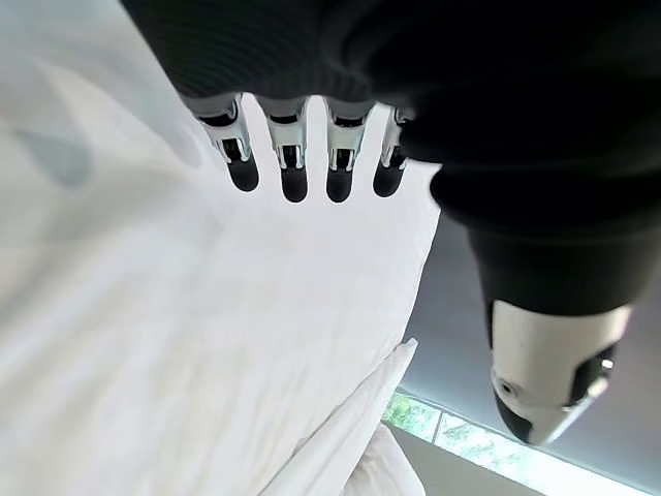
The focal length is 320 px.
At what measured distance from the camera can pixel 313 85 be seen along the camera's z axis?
0.073 m

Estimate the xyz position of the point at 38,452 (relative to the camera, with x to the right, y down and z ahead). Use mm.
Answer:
(-140, 87, 150)

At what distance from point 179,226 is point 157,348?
7.5 cm

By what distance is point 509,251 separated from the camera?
62 millimetres

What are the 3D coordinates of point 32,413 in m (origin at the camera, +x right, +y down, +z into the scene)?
(-0.136, 0.066, 0.143)

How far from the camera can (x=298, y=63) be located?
0.066 m

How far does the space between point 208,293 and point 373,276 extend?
415 millimetres

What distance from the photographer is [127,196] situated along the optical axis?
0.157 m

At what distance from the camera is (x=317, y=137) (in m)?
0.296

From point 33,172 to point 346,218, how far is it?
0.315 meters

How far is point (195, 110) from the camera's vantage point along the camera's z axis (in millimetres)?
102

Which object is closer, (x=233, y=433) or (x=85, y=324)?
(x=85, y=324)

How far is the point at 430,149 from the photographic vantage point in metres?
0.061

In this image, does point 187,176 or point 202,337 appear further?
point 202,337

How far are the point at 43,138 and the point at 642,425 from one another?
184.0 cm

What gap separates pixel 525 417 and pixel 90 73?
0.644 feet

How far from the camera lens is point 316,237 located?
34.7cm

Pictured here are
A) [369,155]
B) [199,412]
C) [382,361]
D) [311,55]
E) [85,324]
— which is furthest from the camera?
[382,361]

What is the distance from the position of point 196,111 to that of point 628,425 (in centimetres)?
179.3

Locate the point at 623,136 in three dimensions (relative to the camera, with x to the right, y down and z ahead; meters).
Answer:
(0.040, -0.018, 0.045)

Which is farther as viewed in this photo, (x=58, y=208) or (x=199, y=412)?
(x=199, y=412)

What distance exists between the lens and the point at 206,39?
0.205 feet

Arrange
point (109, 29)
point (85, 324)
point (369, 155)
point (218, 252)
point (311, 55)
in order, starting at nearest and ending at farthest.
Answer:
point (311, 55)
point (109, 29)
point (85, 324)
point (218, 252)
point (369, 155)
